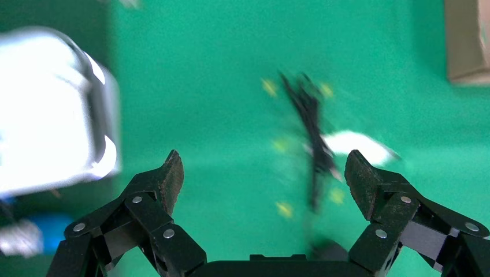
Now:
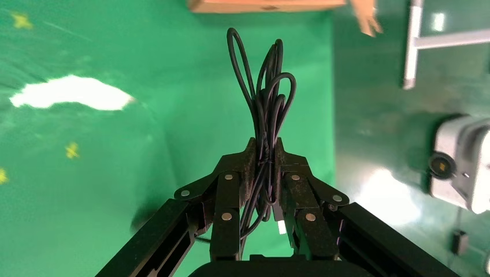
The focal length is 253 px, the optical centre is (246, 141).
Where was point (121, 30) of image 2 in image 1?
[392, 96]
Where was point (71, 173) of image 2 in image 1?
[330, 219]
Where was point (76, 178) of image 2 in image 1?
[332, 225]
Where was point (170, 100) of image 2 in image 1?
[424, 161]
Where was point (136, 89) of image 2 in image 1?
[398, 146]
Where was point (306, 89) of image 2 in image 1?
out of view
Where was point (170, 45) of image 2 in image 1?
[430, 110]
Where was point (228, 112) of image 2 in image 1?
[480, 179]
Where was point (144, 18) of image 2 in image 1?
[411, 87]
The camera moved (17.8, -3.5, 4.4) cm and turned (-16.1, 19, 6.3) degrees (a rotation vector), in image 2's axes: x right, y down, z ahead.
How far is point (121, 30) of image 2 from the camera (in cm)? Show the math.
Match in image 1: (392, 96)
Lens distortion: small
Without the rotation = (392, 96) rotated by (16.1, -19, -6.3) degrees = (294, 16)
Disparity in x = 294 − 121 = 173 px
Pixels from centre = 294 − 246 = 48 px
Depth = (focal length × move right − pixels from centre × move ahead) / disparity = (253 × 17.8 − 48 × 4.4) / 173 = (4503.4 − 211.2) / 173 = 4292.2 / 173 = 24.8 cm
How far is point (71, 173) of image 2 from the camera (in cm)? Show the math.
Match in image 1: (330, 219)
Lens distortion: small
Without the rotation = (330, 219) rotated by (16.1, -19, -6.3) degrees = (245, 139)
Disparity in x = 245 − 71 = 174 px
Pixels from centre = 245 − 246 = -1 px
Depth = (focal length × move right − pixels from centre × move ahead) / disparity = (253 × 17.8 − (-1) × 4.4) / 174 = (4503.4 − (-4.4)) / 174 = 4507.8 / 174 = 25.9 cm
